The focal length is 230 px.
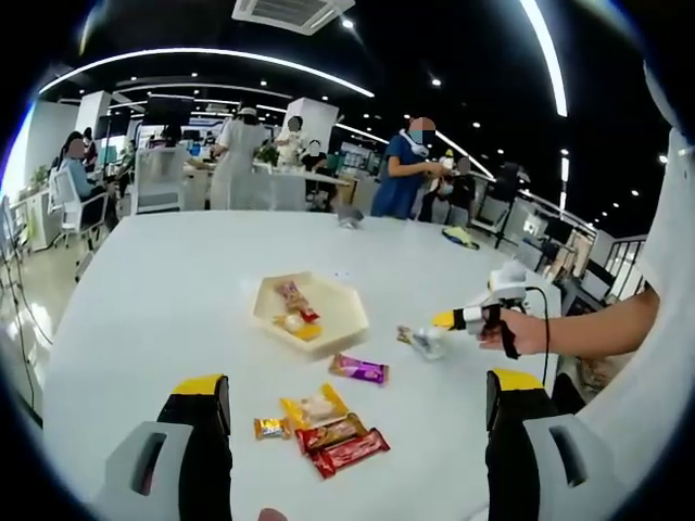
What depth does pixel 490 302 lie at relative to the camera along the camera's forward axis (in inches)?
13.64

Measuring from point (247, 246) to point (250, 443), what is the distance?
529 millimetres

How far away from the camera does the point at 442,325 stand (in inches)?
14.82

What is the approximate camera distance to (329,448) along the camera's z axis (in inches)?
7.74

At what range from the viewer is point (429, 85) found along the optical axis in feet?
9.70

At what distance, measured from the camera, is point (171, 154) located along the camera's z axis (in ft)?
3.74

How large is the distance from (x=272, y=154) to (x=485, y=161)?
5387 millimetres

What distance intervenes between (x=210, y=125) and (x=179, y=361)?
680.2 cm

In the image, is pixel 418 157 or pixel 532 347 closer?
pixel 532 347

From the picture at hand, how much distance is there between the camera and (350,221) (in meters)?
1.00

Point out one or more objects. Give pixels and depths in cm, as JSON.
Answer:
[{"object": "wrapped snack", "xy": [424, 341], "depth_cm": 42.7}, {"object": "cream hexagonal tray", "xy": [337, 315], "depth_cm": 43.1}, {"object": "white bench", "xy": [163, 293], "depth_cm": 33.5}, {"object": "purple bar", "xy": [359, 370], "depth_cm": 31.6}]

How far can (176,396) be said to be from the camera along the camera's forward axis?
0.214 ft

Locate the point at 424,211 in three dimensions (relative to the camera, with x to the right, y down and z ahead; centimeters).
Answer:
(72.9, -59.4, 226.0)

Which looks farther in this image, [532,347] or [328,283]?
[328,283]

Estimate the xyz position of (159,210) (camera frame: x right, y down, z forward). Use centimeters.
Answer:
(-153.8, -46.3, 129.5)

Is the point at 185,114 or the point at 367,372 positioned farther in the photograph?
the point at 185,114

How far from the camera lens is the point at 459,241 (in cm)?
138.9

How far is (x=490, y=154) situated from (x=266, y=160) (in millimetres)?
5435
